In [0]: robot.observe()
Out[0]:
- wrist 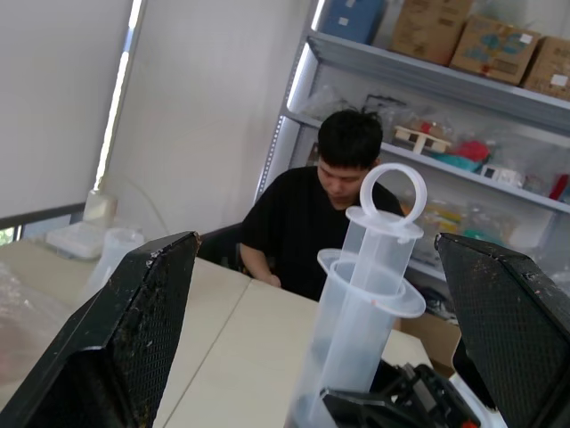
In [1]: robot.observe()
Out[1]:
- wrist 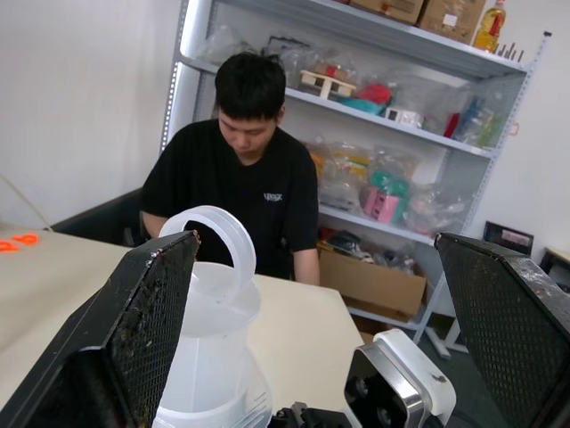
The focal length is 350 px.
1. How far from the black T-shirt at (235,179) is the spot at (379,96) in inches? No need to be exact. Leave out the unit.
38
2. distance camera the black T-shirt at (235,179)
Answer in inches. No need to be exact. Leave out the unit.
39
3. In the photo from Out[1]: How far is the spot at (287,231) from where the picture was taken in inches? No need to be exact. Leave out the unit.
42
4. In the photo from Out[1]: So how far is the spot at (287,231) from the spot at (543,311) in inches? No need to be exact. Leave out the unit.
39
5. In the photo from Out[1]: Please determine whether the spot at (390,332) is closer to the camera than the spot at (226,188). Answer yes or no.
yes
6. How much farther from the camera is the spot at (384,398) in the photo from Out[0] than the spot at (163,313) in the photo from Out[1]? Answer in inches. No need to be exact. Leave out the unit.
4
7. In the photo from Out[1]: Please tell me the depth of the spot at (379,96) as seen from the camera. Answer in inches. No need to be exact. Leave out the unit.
64
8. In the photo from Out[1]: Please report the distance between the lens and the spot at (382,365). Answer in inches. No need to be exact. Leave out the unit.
7
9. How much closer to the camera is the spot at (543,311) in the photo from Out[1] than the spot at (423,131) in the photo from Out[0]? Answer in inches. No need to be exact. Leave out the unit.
61
